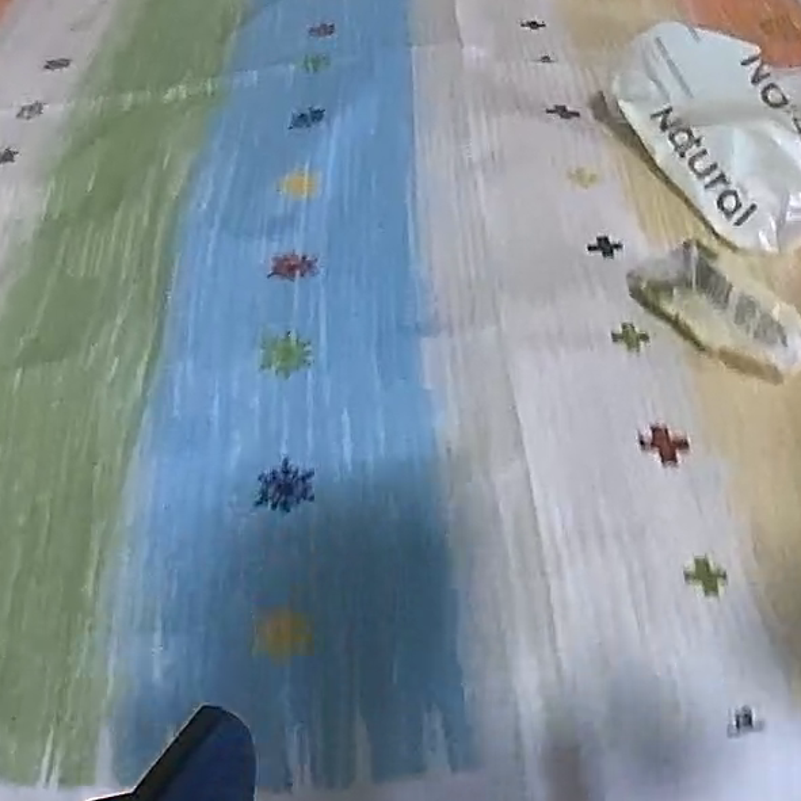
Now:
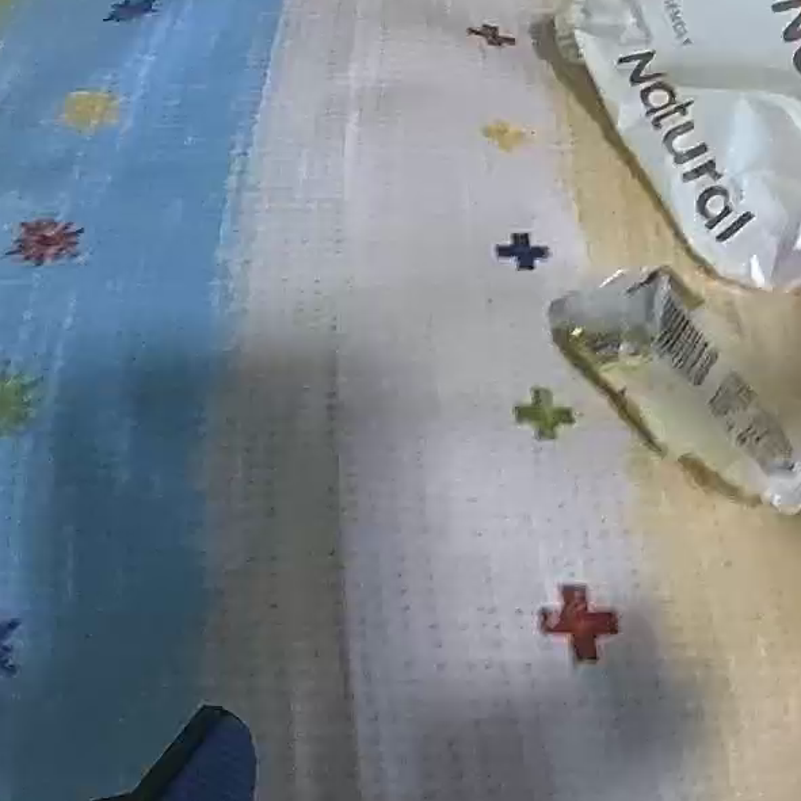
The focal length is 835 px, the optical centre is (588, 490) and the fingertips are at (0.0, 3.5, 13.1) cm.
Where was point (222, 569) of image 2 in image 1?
[446, 428]
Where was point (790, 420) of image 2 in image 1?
[783, 316]
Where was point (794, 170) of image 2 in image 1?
[779, 170]
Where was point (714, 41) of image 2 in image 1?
[710, 92]
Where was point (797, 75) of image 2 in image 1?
[767, 106]
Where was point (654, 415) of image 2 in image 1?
[698, 329]
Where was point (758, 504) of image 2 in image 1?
[773, 373]
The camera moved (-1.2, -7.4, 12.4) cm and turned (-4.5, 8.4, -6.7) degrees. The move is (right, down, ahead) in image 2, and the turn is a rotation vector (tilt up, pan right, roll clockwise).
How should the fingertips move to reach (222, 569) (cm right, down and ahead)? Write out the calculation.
Same point in image 1: (446, 428)
Lens distortion: large, but it mostly cancels out here
With the camera's turn undone = (446, 428) rotated by (4.5, -8.4, 6.7) degrees = (327, 334)
Parallax in y = 334 − 569 = -235 px
Pixels from centre = 334 − 490 = -156 px
Depth = (focal length × move down − pixels from centre × move ahead) ÷ parallax = (835 × (-7.4) − (-156) × 12.4) ÷ (-235) = (-6179 − (-1934.4)) ÷ (-235) = -4244.6 ÷ (-235) = 18.1 cm
Right of the camera ≈ -8.5 cm
Down from the camera ≈ 1.9 cm
Offset = (right, down, depth) − fingertips = (-8.5, 1.9, 18.1) − (0.0, 3.5, 13.1) = (-8.5, -1.6, 5.0) cm
Between the fingers? no
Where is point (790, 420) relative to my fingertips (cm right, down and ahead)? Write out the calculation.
Same point in image 1: (783, 316)
Lens distortion: small
With the camera's turn undone = (783, 316) rotated by (4.5, -8.4, 6.7) degrees = (682, 268)
Parallax in y = 268 − 420 = -152 px
Pixels from centre = 268 − 490 = -222 px
Depth = (focal length × move down − pixels from centre × move ahead) ÷ parallax = (835 × (-7.4) − (-222) × 12.4) ÷ (-152) = (-6179 − (-2752.8)) ÷ (-152) = -3426.2 ÷ (-152) = 22.5 cm
Right of the camera = (x − centre x) × depth ÷ focal length = (790 − 588) × 22.5 ÷ 835 = 5.4 cm
Down from the camera = (y − centre y) × depth ÷ focal length = (420 − 490) × 22.5 ÷ 835 = -1.9 cm
Offset = (right, down, depth) − fingertips = (5.4, -1.9, 22.5) − (0.0, 3.5, 13.1) = (5.4, -5.4, 9.4) cm
Between the fingers? no
